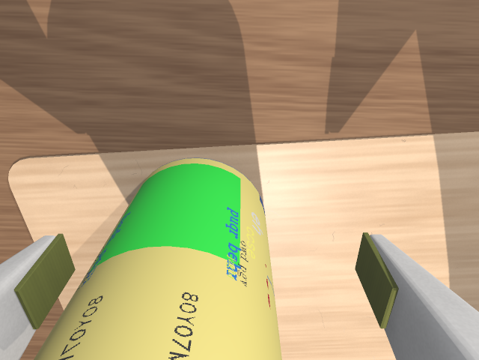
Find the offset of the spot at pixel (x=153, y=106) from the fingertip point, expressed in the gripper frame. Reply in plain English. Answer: 3.0 cm left, 3.4 cm up and 5.6 cm forward in the hand's frame.
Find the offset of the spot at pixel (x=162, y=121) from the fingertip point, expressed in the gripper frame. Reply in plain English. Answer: 2.6 cm left, 2.7 cm up and 5.6 cm forward in the hand's frame.
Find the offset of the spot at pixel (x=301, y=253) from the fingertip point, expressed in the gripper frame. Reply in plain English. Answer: 4.3 cm right, 4.7 cm down and 5.1 cm forward in the hand's frame.
